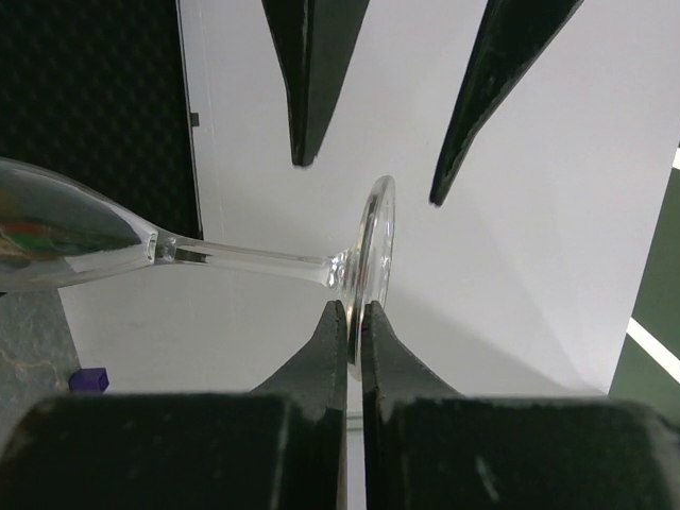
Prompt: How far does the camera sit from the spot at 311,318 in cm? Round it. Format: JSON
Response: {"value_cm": 76}

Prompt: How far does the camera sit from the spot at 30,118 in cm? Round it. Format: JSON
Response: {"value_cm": 49}

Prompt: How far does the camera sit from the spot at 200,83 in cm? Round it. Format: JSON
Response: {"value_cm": 60}

